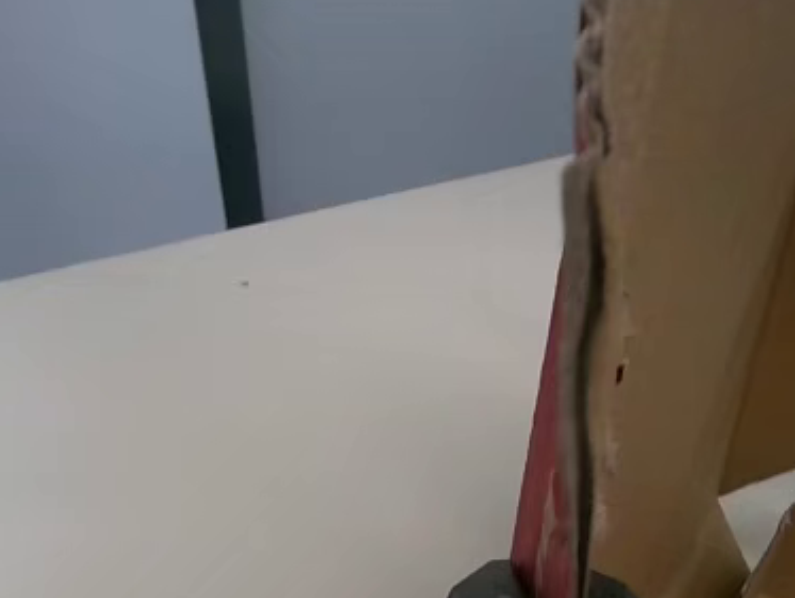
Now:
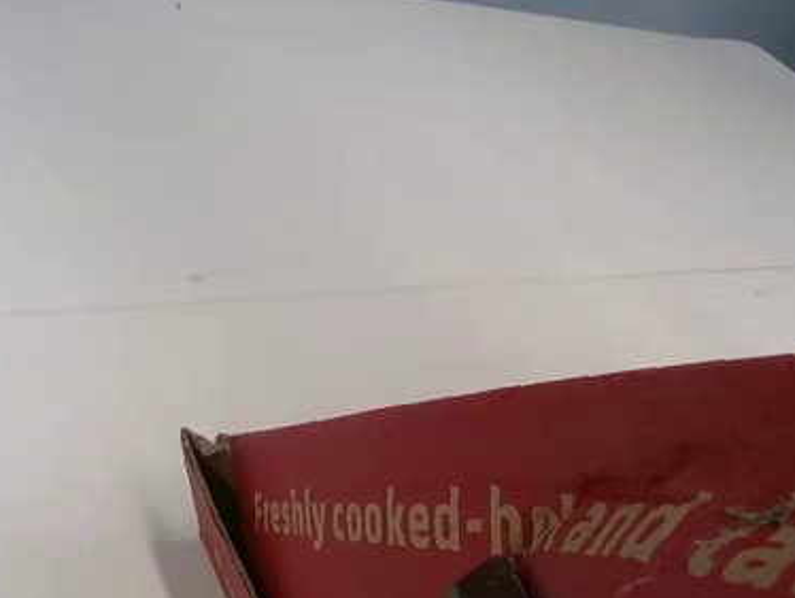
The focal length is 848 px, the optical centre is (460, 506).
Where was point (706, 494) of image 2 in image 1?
moved
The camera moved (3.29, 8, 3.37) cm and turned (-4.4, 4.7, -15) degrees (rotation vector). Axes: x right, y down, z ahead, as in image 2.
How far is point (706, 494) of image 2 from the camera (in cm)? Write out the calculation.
In image 1: it moved, so can't triangulate
Depth by eye ≈ 7.5 cm
